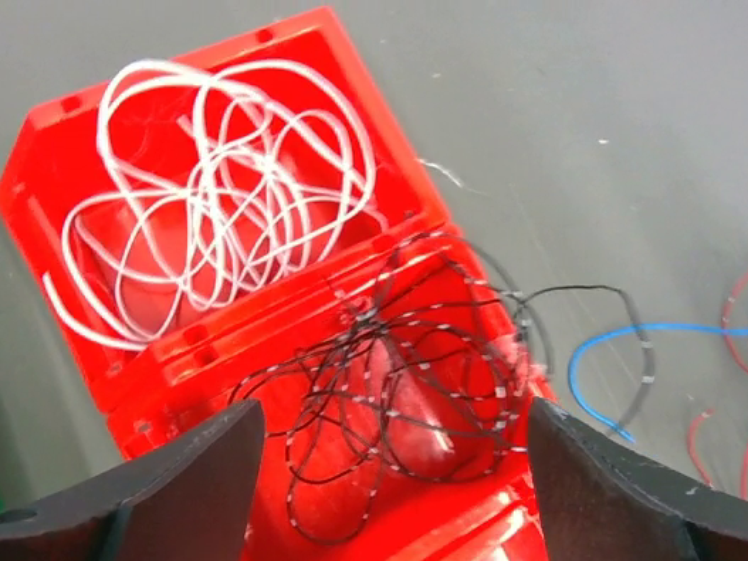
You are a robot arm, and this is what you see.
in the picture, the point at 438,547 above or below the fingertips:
below
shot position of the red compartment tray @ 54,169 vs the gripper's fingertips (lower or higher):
higher
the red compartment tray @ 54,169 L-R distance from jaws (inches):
left by 6.2
